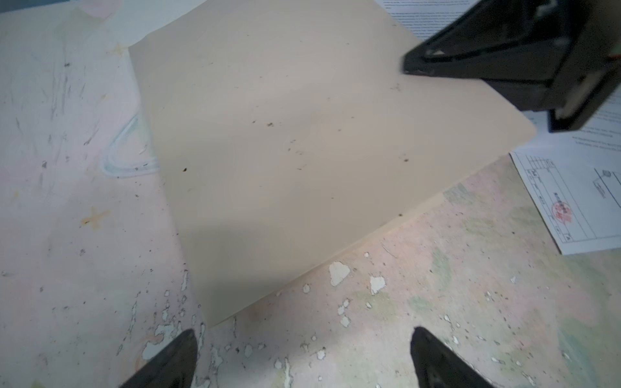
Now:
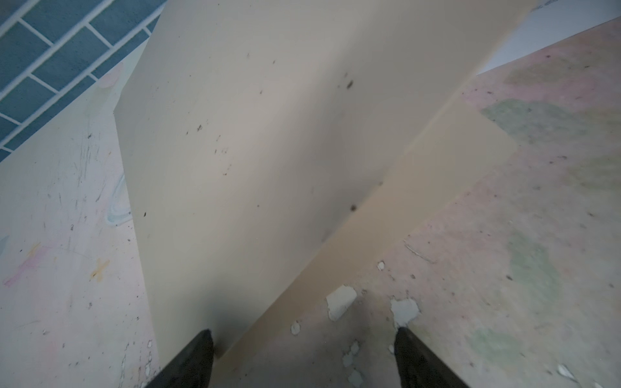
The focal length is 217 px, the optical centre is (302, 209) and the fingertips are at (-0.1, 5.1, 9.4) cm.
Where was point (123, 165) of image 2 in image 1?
[144, 115]
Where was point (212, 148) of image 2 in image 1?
[285, 145]
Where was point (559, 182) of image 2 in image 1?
[458, 226]
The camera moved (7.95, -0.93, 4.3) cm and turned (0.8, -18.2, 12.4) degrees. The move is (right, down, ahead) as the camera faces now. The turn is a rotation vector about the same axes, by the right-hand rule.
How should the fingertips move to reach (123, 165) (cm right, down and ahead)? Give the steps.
Match in image 1: (144, 115)
Lens distortion: small
With the camera's turn undone = (144, 115) rotated by (-0.8, 18.2, -12.4) degrees = (220, 157)
Shift in x = 220 - 123 = 97 px
Pixels from centre = 220 - 302 = -82 px
Depth = (focal length * move right - pixels from centre * move ahead) / shift = (217 * 7.95 - (-82) * 4.3) / 97 = (1725.15 - (-352.6)) / 97 = 2077.75 / 97 = 21.4 cm
Right of the camera = (x - centre x) * depth / focal length = (123 - 302) * 21.4 / 217 = -17.7 cm
Down from the camera = (y - centre y) * depth / focal length = (165 - 209) * 21.4 / 217 = -4.3 cm
From the fingertips = (right, down, depth) - fingertips = (-17.7, -4.3, 21.4) - (-0.1, 5.1, 9.4) = (-17.6, -9.4, 12.0) cm
Would closing now pinch that exact spot? no
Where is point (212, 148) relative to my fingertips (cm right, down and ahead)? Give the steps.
Match in image 1: (285, 145)
Lens distortion: small
With the camera's turn undone = (285, 145) rotated by (-0.8, 18.2, -12.4) degrees = (341, 145)
Shift in x = 341 - 212 = 129 px
Pixels from centre = 341 - 302 = 39 px
Depth = (focal length * move right - pixels from centre * move ahead) / shift = (217 * 7.95 - 39 * 4.3) / 129 = (1725.15 - 167.7) / 129 = 1557.45 / 129 = 12.1 cm
Right of the camera ~ -5.0 cm
Down from the camera ~ -3.2 cm
From the fingertips = (right, down, depth) - fingertips = (-5.0, -3.2, 12.1) - (-0.1, 5.1, 9.4) = (-4.9, -8.3, 2.7) cm
Would closing now pinch that exact spot? no
